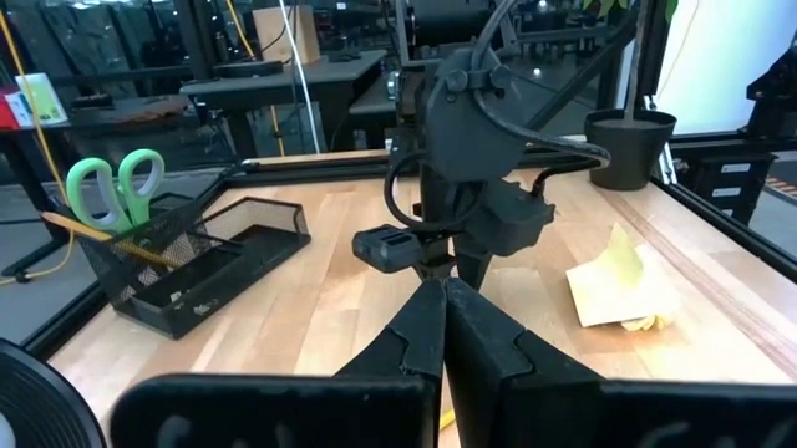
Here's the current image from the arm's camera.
How much is the distance from the organizer at (176, 266) to the scissors at (115, 223)?
A) 5.4 cm B) 9.6 cm
=> B
How wide should I open the fingers to get around the organizer at (176, 266)?
A) 24.6 cm B) 11.7 cm
=> B
What's the depth of the organizer at (176, 266) in this frame?
A) 44.4 cm B) 96.9 cm C) 20.4 cm D) 211.3 cm
=> A
Give the depth of the scissors at (115, 223) relative to the camera.
A) 4.4 cm B) 17.8 cm C) 8.8 cm D) 36.1 cm
=> D
